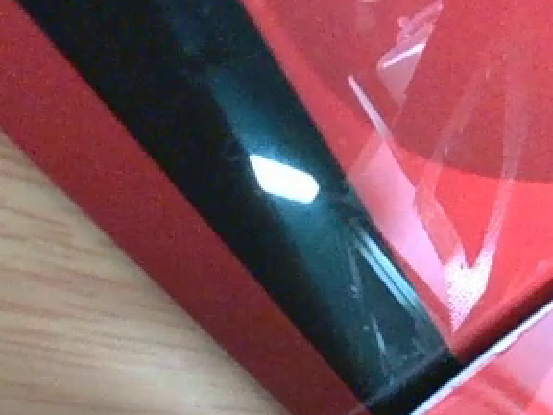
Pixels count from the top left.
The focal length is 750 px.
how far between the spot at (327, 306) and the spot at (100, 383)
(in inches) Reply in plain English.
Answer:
The direct distance between the spot at (327, 306) and the spot at (100, 383) works out to 0.8 inches.
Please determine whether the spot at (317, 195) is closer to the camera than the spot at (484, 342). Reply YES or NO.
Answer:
YES
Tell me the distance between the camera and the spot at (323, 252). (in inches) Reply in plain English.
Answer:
The depth at the spot at (323, 252) is 2.5 inches.
